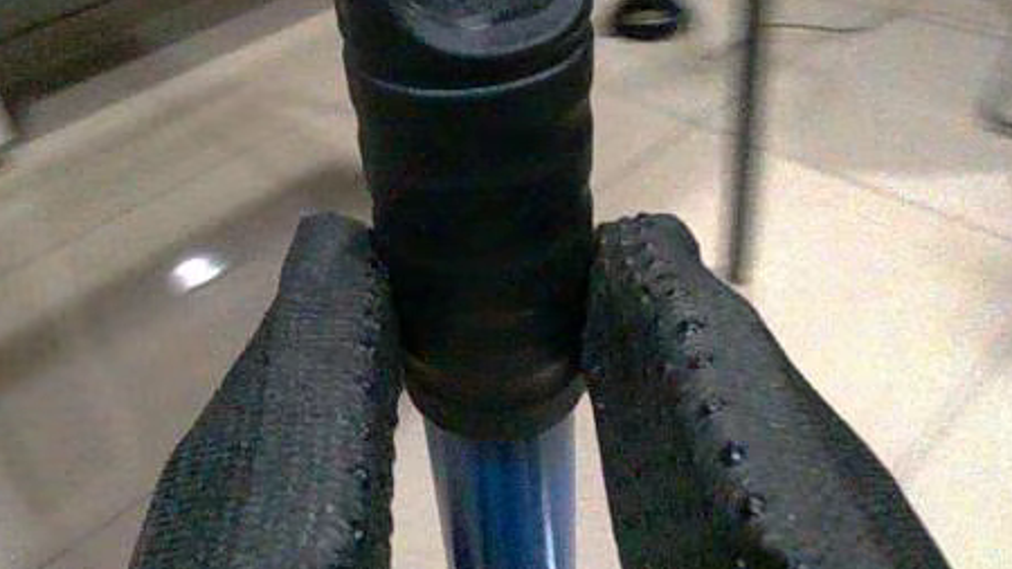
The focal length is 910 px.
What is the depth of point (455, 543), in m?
0.121
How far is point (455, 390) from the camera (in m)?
0.100
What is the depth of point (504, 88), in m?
0.078
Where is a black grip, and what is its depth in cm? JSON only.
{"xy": [459, 79], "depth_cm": 7.7}
